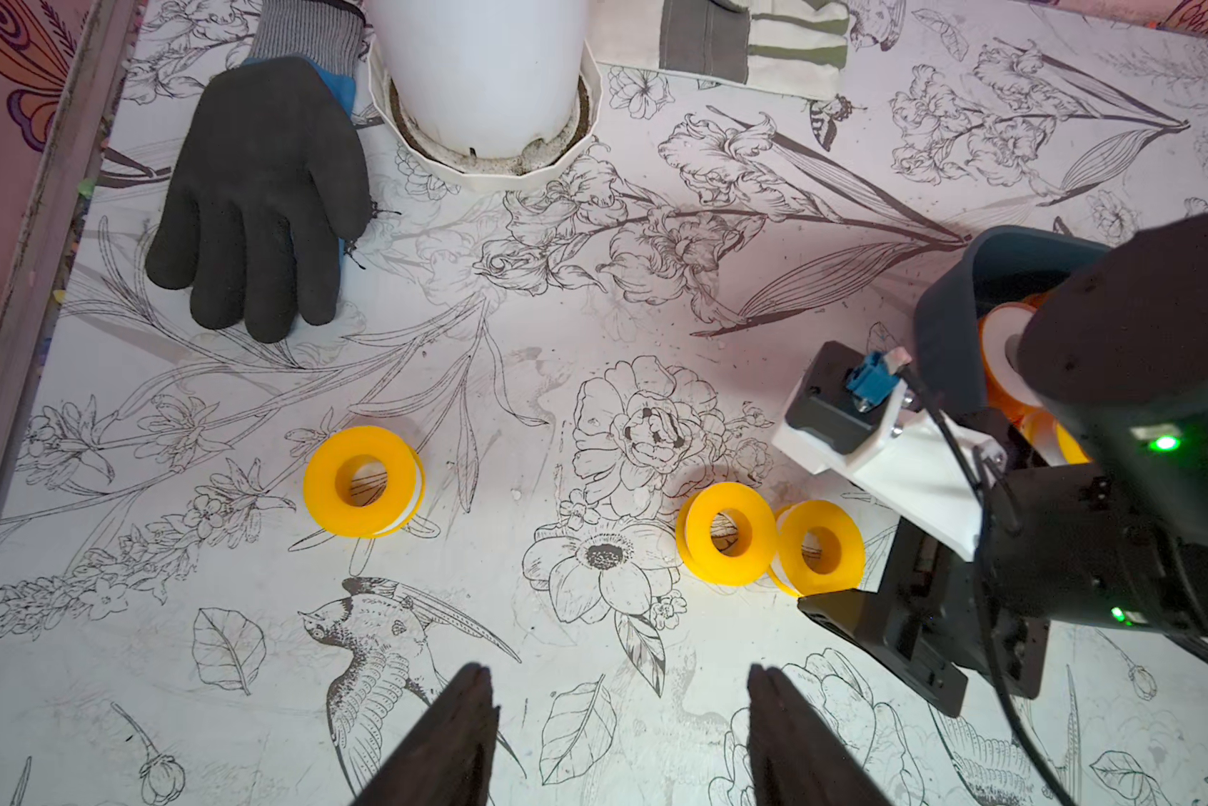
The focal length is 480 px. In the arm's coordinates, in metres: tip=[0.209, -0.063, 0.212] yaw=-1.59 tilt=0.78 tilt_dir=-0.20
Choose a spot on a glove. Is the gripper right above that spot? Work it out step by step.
Glove: at (269, 194)
Spot straight below the gripper: (566, 613)
Offset right in the image ≈ -0.192 m
Offset up in the image ≈ 0.233 m
Image right, in the arm's axes = (cos(yaw), sin(yaw)) = (cos(-1.59), sin(-1.59)) = (-0.019, -1.000)
Image up, in the arm's axes = (-sin(yaw), cos(yaw)) = (1.000, -0.019)
Move = offset right * image right + offset up * image up = -0.192 * (-0.019, -1.000) + 0.233 * (1.000, -0.019) = (0.237, 0.188) m
New position = tip + move = (0.209, -0.063) + (0.237, 0.188) = (0.446, 0.125) m
Distance to move = sqrt(0.237^2 + 0.188^2) = 0.303 m
Lined up (within 0.02 m)? 0.303 >= 0.02, so no
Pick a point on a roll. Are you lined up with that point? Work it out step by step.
Roll: at (364, 444)
Spot straight below the gripper: (566, 613)
Offset right in the image ≈ -0.119 m
Offset up in the image ≈ 0.088 m
Image right, in the arm's axes = (cos(yaw), sin(yaw)) = (cos(-1.59), sin(-1.59)) = (-0.019, -1.000)
Image up, in the arm's axes = (-sin(yaw), cos(yaw)) = (1.000, -0.019)
Move = offset right * image right + offset up * image up = -0.119 * (-0.019, -1.000) + 0.088 * (1.000, -0.019) = (0.090, 0.117) m
New position = tip + move = (0.209, -0.063) + (0.090, 0.117) = (0.299, 0.054) m
Distance to move = sqrt(0.090^2 + 0.117^2) = 0.148 m
Lined up (within 0.02 m)? 0.148 >= 0.02, so no
